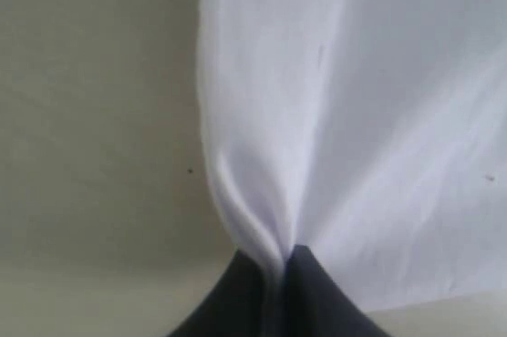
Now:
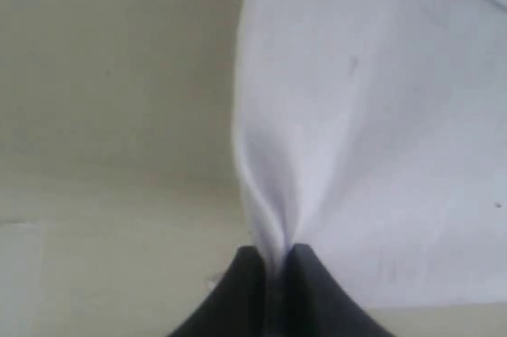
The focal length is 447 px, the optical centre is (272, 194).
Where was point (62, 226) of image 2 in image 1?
out of view
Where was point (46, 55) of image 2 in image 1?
out of view
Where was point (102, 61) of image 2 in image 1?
out of view
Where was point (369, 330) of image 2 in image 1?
on the gripper
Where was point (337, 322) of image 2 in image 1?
on the gripper
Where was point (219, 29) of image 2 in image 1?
out of view
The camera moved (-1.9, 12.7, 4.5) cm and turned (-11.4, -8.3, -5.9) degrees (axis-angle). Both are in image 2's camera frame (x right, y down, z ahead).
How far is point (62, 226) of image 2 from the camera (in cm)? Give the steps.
In image 1: out of view, so can't triangulate
Depth by eye ~ 15.4 cm
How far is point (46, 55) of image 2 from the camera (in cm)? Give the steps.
In image 1: out of view, so can't triangulate
Depth by eye ~ 12.7 cm
